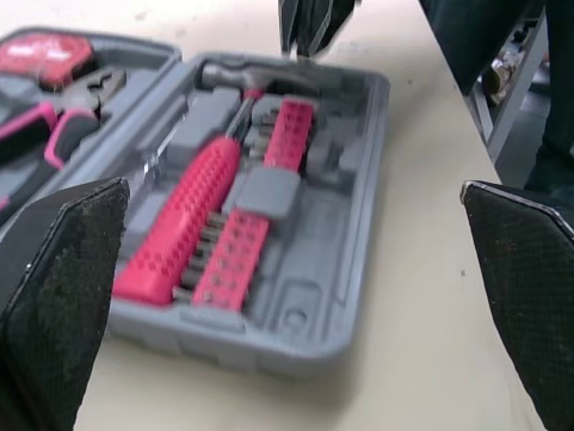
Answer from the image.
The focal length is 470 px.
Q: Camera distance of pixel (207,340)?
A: about 14.4 cm
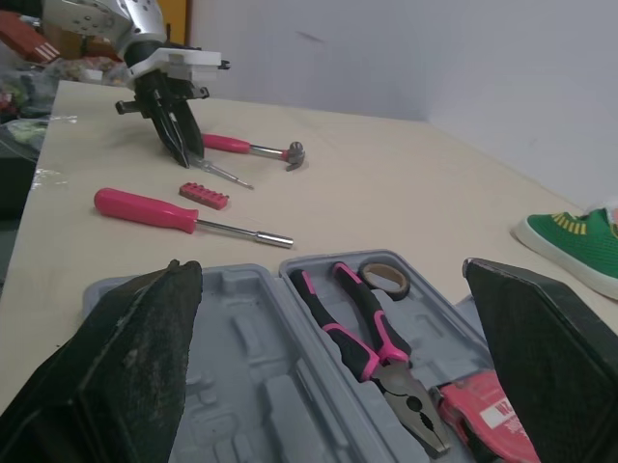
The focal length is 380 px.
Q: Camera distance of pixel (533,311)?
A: about 7.1 cm
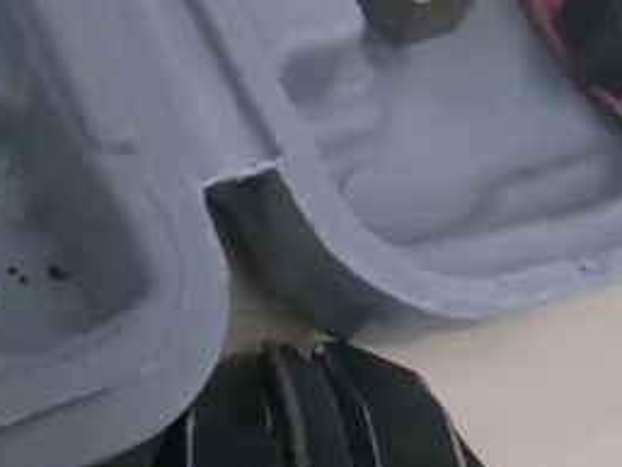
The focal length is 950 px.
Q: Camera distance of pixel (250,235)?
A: about 9.8 cm
